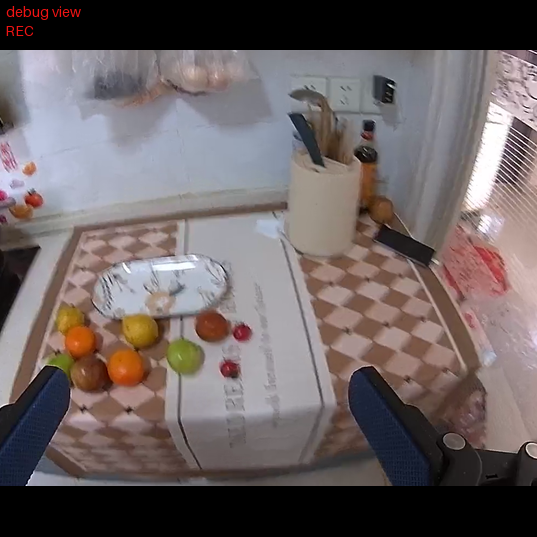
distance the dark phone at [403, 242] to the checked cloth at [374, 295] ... 195 mm
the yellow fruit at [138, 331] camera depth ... 535 mm
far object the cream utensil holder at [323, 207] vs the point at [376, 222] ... the point at [376, 222]
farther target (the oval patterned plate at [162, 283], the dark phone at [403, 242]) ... the dark phone
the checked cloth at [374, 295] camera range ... 666 mm
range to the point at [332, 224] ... 686 mm
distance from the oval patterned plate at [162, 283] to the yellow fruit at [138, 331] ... 153 mm
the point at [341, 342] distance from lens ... 583 mm
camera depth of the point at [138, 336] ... 534 mm
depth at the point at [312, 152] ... 632 mm
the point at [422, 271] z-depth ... 717 mm
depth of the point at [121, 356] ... 495 mm
